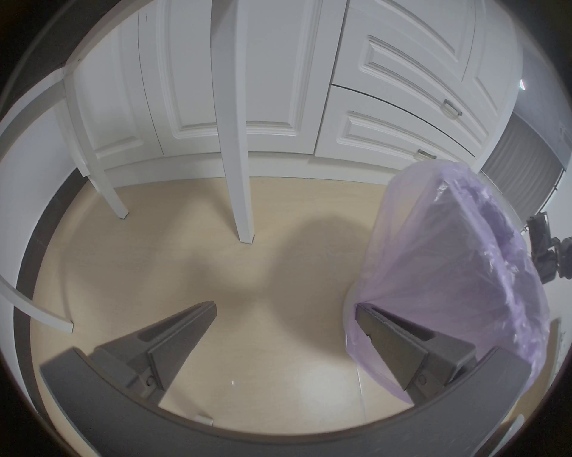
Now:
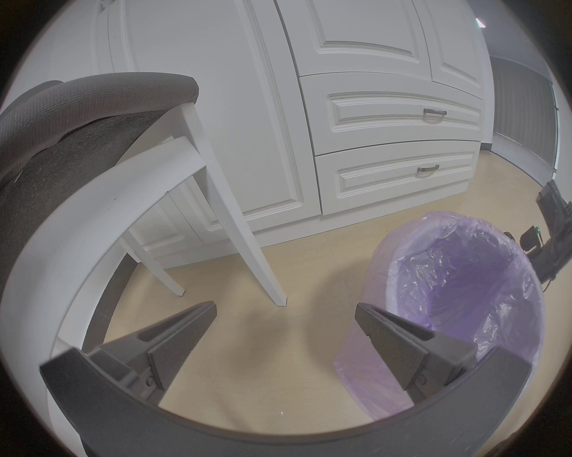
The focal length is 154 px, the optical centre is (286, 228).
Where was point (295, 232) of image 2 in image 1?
[277, 167]
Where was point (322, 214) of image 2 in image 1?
[313, 155]
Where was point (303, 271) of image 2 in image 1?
[278, 209]
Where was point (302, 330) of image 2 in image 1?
[268, 275]
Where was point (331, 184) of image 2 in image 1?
[336, 124]
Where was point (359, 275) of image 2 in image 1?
[339, 228]
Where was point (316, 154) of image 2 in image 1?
[334, 83]
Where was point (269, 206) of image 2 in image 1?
[259, 124]
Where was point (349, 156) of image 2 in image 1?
[365, 102]
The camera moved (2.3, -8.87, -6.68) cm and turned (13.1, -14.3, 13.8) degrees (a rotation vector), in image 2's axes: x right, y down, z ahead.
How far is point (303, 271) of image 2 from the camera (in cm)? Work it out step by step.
Match in image 1: (278, 209)
Lens distortion: small
Corrected for the turn = (278, 209) rotated by (-13.1, 14.3, -13.8) degrees = (317, 242)
Disparity in y = 242 - 271 = -29 px
Pixels from centre = 242 - 228 = 14 px
Depth = (focal length · move down - pixels from centre · move ahead) / disparity = (154 · (-8.87) - 14 · (-6.68)) / (-29) = (-1365.98 - (-93.52)) / (-29) = -1272.46 / (-29) = 43.9 cm
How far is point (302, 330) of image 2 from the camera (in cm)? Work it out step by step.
Match in image 1: (268, 275)
Lens distortion: too large to triangulate
Depth ≈ 30.7 cm
